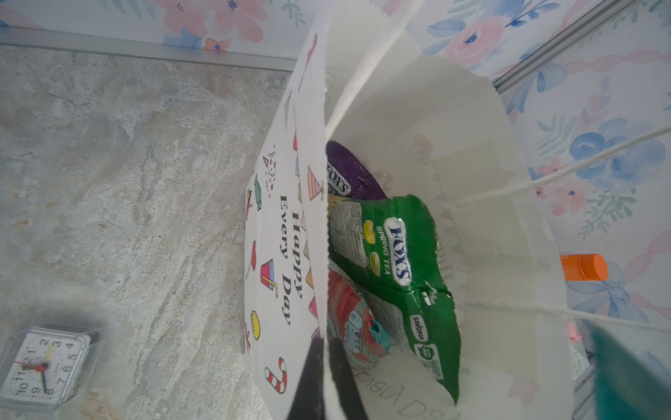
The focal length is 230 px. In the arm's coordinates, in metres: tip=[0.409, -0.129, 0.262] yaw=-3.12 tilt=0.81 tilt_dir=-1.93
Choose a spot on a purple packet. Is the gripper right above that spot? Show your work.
Purple packet: at (352, 182)
Going straight down, the gripper lands at: (260, 304)
Error right in the image ≈ 0.070 m
Error up in the image ≈ 0.120 m
Image right, in the arm's axes = (cos(yaw), sin(yaw)) = (cos(-3.12), sin(-3.12)) = (-1.000, -0.022)
Image up, in the arm's axes = (-sin(yaw), cos(yaw)) = (0.022, -1.000)
Move = error right × image right + error up × image up = 0.070 × (-1.000, -0.022) + 0.120 × (0.022, -1.000) = (-0.067, -0.122) m
Target = tip + move = (0.409, -0.129) + (-0.067, -0.122) = (0.342, -0.251) m
Distance to move = √((-0.067)² + (-0.122)²) = 0.139 m
Lined up (within 0.02 m)? 0.139 ≥ 0.02, so no
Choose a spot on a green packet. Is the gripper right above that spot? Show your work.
Green packet: at (383, 244)
Going straight down, the gripper lands at: (260, 304)
Error right in the image ≈ 0.049 m
Error up in the image ≈ 0.046 m
Image right, in the arm's axes = (cos(yaw), sin(yaw)) = (cos(-3.12), sin(-3.12)) = (-1.000, -0.022)
Image up, in the arm's axes = (-sin(yaw), cos(yaw)) = (0.022, -1.000)
Move = error right × image right + error up × image up = 0.049 × (-1.000, -0.022) + 0.046 × (0.022, -1.000) = (-0.048, -0.047) m
Target = tip + move = (0.409, -0.129) + (-0.048, -0.047) = (0.361, -0.176) m
Distance to move = √((-0.048)² + (-0.047)²) = 0.067 m
Lined up (within 0.02 m)? 0.067 ≥ 0.02, so no
